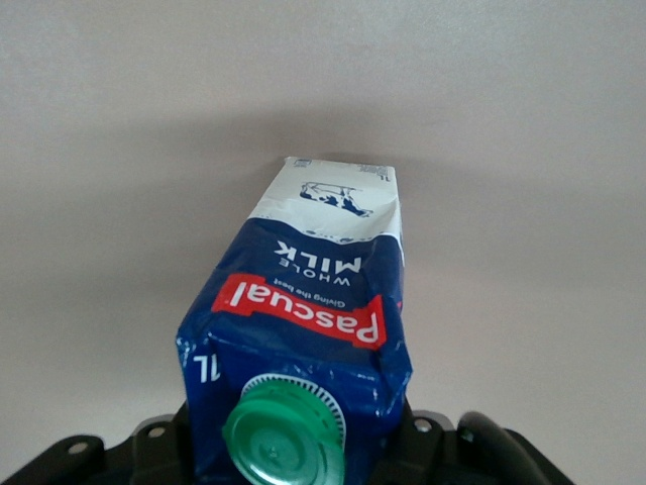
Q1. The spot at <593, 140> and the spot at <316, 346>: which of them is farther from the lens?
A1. My answer is the spot at <593, 140>.

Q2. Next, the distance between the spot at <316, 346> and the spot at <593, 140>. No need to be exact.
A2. Looks like 10 inches.

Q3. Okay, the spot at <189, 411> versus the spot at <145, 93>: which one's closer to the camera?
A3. That's the spot at <189, 411>.

